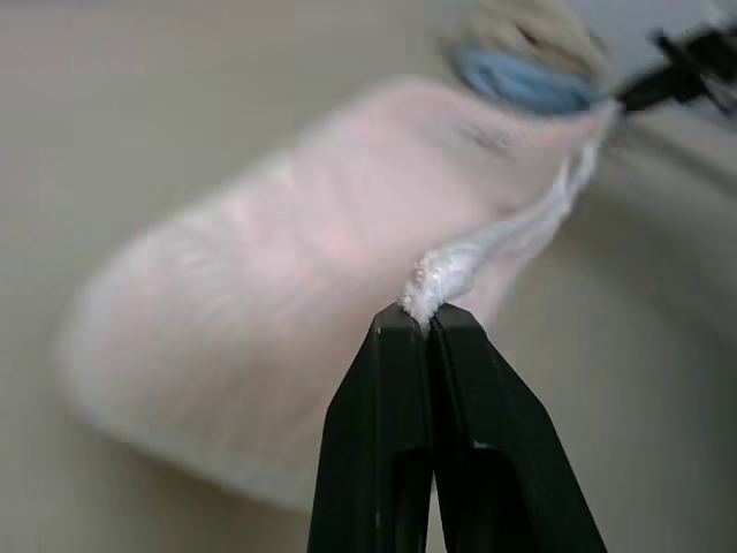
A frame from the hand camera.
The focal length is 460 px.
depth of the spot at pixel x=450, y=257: 10.1 centimetres
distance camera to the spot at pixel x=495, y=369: 7.0 centimetres
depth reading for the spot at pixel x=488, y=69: 47.0 centimetres
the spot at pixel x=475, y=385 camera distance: 6.6 centimetres
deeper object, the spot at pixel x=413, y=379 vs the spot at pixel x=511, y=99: the spot at pixel x=511, y=99
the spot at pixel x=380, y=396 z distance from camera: 6.4 centimetres
